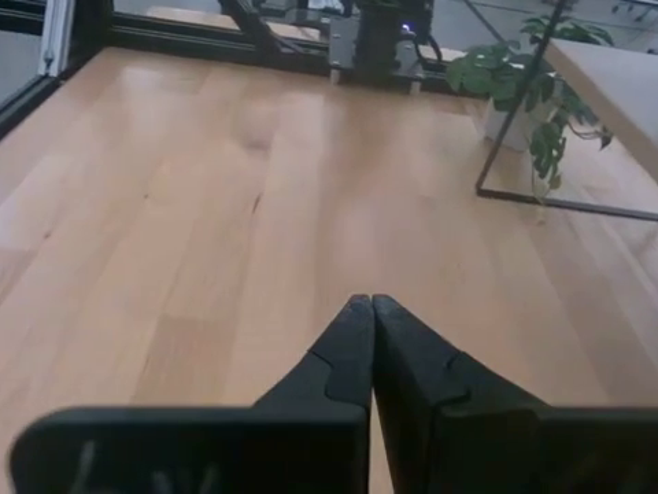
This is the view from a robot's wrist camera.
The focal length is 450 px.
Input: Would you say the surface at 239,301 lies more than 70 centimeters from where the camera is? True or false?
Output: false
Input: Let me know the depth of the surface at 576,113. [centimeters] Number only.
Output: 41.4
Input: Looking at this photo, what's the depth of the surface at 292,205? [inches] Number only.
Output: 14.6
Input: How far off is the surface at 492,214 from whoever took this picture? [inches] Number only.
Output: 15.8
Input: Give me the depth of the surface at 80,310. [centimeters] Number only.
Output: 26.7
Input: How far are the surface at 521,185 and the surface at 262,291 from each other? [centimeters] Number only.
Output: 28.3
